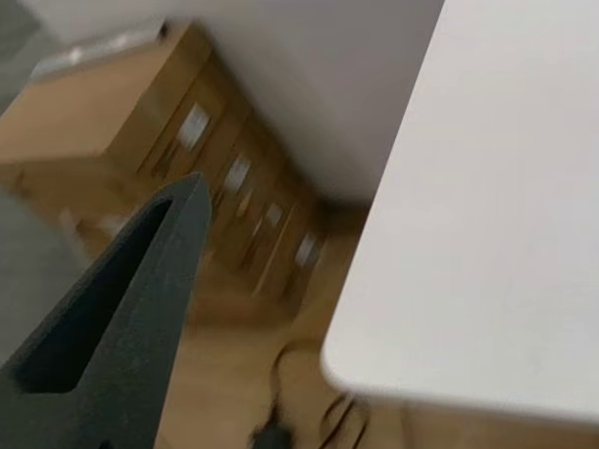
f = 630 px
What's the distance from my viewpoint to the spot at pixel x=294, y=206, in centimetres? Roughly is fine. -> 131cm
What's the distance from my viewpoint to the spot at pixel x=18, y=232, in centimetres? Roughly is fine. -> 214cm
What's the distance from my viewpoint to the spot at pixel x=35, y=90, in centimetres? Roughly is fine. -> 123cm
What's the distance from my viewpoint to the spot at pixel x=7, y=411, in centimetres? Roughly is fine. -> 8cm
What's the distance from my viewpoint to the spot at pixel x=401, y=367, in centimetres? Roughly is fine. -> 38cm
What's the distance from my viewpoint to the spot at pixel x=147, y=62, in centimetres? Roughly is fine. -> 107cm
